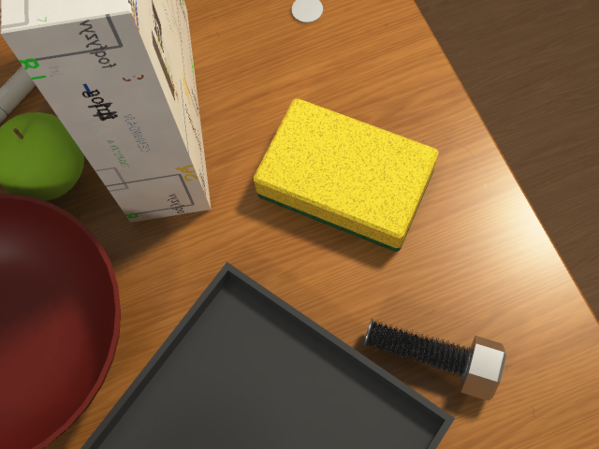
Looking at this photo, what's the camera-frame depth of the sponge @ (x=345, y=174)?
48.6cm

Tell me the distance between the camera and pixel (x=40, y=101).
55.2cm

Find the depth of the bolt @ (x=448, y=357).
44.6cm

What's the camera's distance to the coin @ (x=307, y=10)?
56.8cm

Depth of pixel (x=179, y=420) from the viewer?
45.8cm

